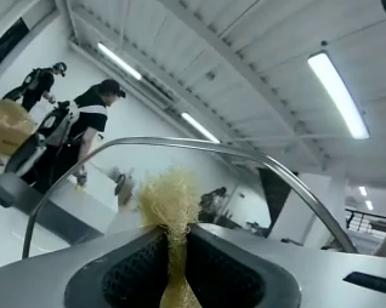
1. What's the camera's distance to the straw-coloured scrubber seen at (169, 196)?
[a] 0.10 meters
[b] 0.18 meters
[a] 0.10 meters
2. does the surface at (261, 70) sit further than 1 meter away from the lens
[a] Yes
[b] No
[a] Yes
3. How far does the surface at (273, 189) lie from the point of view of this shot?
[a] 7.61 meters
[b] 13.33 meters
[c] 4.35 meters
[c] 4.35 meters
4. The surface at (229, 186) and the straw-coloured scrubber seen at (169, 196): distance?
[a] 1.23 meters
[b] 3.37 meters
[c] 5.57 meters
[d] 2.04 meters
[c] 5.57 meters
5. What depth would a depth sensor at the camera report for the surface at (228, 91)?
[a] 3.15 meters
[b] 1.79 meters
[a] 3.15 meters
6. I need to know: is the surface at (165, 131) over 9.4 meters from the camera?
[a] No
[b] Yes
[a] No
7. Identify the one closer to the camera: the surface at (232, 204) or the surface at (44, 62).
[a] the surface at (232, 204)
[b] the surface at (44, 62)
[b] the surface at (44, 62)
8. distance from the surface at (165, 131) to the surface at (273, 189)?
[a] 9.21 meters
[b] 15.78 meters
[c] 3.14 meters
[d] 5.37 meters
[c] 3.14 meters
